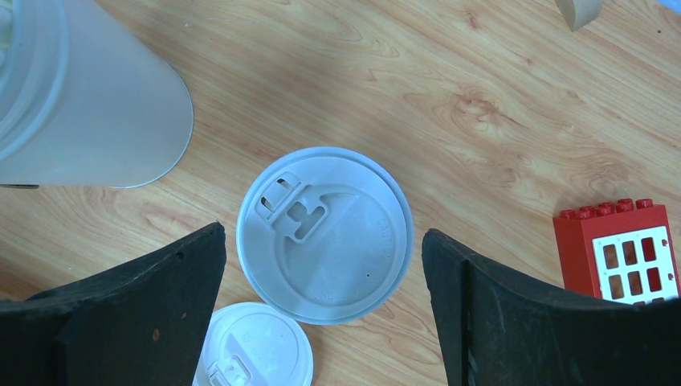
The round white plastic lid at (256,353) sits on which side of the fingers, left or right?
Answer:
left
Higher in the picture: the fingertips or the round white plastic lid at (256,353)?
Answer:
the fingertips
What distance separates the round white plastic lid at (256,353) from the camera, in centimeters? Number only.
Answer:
25.7
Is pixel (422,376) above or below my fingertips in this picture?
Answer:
below
